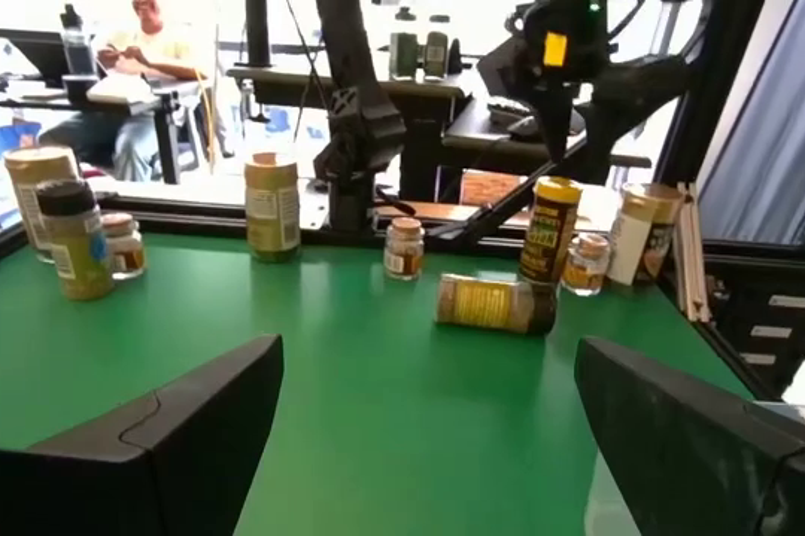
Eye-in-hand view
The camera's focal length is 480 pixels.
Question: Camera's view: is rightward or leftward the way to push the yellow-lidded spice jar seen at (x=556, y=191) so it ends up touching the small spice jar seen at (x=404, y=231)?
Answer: leftward

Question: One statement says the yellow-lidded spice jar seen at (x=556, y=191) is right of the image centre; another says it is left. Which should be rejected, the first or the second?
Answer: the second

